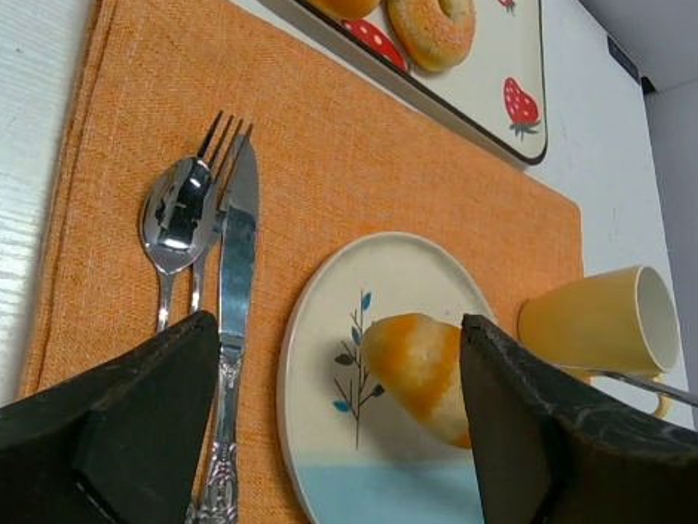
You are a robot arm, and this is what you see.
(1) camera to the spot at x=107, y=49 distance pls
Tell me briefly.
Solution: 10.4 inches or so.
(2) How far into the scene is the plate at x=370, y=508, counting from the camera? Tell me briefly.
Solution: It's 12.7 inches away.
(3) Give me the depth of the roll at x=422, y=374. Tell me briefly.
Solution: Around 11.6 inches.
